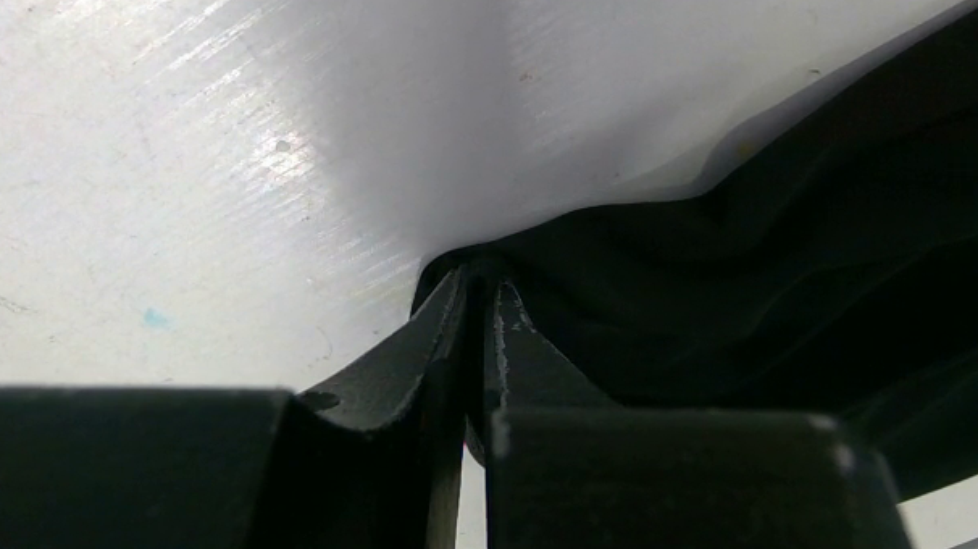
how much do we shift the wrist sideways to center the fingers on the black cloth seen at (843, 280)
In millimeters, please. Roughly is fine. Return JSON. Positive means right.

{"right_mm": 95}

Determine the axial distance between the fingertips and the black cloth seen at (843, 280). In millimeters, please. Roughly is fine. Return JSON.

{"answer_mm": 11}

